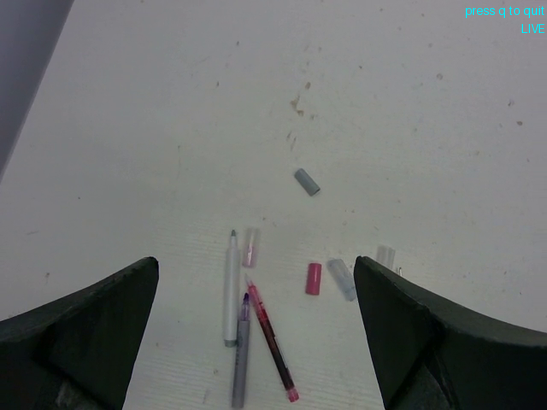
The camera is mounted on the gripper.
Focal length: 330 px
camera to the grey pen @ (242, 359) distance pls 303 millimeters
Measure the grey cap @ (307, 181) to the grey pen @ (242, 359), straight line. 185 millimeters
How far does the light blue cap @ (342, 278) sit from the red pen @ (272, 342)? 91 millimeters
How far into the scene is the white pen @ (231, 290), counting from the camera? 320 millimeters
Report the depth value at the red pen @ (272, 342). 309 millimeters
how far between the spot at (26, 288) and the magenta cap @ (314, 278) 280 millimeters
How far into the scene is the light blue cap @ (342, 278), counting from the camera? 330 millimeters
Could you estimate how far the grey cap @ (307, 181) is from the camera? 355 millimeters
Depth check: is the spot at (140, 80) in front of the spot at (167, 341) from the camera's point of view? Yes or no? no
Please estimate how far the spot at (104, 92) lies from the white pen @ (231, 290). 270 millimeters
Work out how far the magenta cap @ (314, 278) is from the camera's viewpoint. 328 millimeters
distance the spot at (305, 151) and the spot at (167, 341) 238 millimeters
